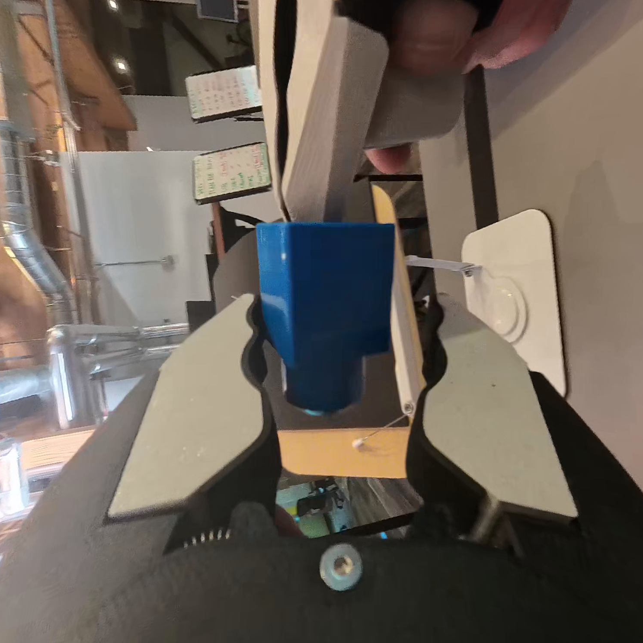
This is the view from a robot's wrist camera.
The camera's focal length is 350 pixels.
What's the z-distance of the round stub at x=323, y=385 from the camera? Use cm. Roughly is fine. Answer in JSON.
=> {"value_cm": 10}
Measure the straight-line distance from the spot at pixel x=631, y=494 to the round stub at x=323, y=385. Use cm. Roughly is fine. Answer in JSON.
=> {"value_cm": 7}
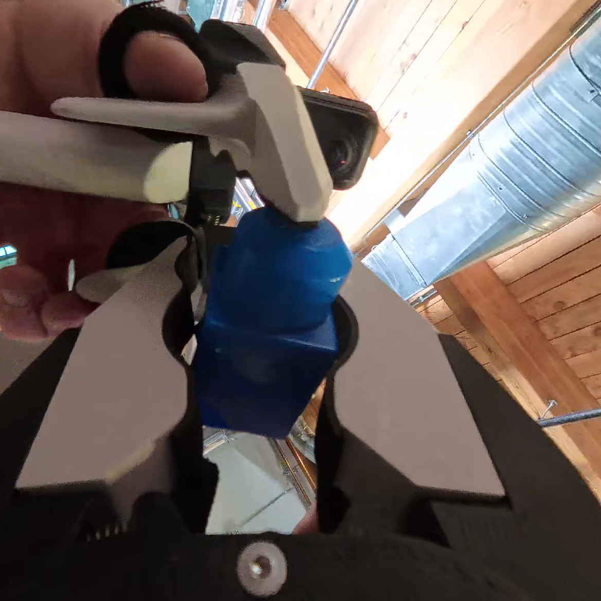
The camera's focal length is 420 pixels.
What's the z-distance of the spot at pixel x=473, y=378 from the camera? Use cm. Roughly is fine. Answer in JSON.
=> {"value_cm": 9}
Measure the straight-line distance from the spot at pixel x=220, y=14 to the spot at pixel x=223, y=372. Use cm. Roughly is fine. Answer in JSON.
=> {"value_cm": 327}
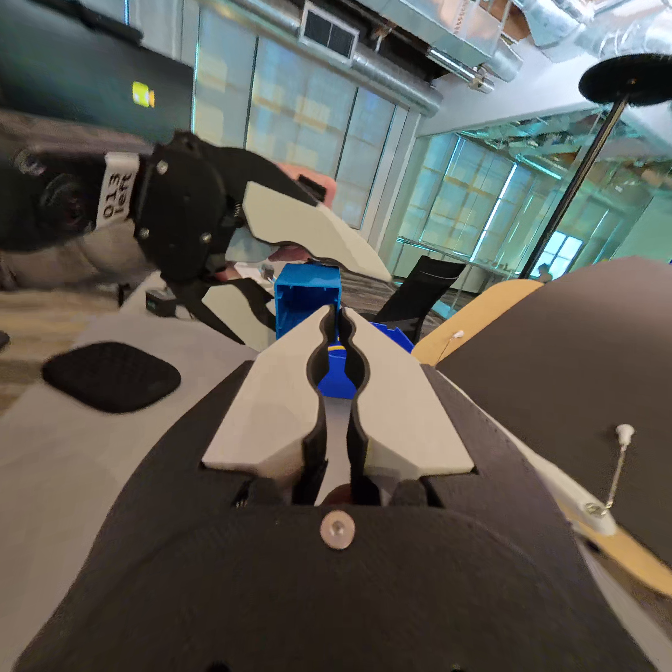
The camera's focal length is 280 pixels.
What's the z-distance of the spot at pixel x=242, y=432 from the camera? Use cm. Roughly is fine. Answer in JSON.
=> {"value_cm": 7}
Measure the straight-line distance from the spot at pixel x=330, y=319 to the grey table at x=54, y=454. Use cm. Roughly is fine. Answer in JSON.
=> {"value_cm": 41}
